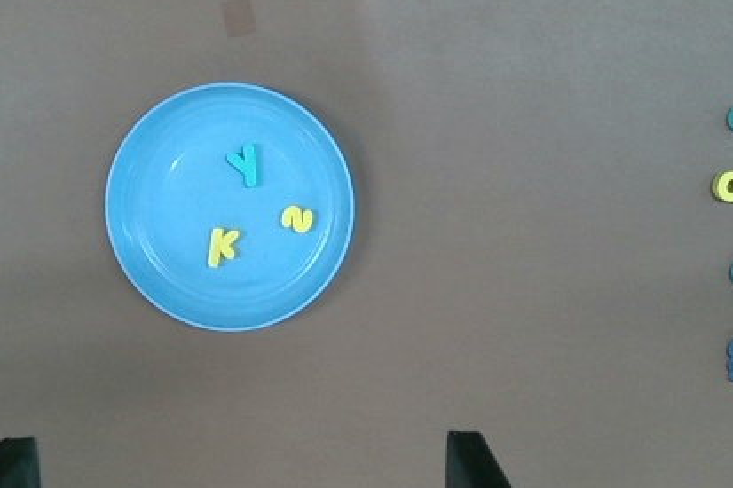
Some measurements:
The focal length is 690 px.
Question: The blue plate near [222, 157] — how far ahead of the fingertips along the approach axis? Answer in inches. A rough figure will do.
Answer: Approx. 16 inches.

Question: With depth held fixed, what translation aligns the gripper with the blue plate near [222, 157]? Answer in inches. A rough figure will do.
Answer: Left 2 inches and up 2 inches.

